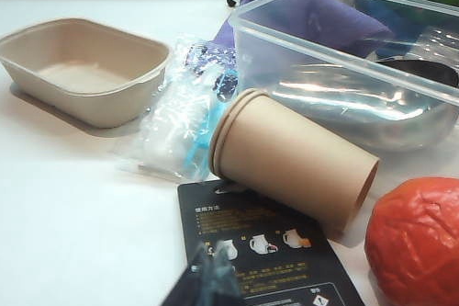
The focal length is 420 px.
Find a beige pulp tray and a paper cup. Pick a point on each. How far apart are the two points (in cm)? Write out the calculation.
Beige pulp tray: at (81, 68), depth ~ 46.0 cm
Paper cup: at (291, 170), depth ~ 26.1 cm
Offset across the image ~ 22.7 cm
Depth offset = 46.0 - 26.1 = 19.9 cm
Straight-line distance = sqrt(offset across the image**2 + depth offset**2) = sqrt(22.7**2 + 19.9**2) = 30.2 cm
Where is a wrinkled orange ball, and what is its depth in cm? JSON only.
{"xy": [443, 244], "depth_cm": 19.5}
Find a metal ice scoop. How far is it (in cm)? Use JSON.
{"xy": [356, 104], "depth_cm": 28.9}
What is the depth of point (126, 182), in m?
0.312
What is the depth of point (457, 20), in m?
0.386
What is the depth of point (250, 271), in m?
0.242
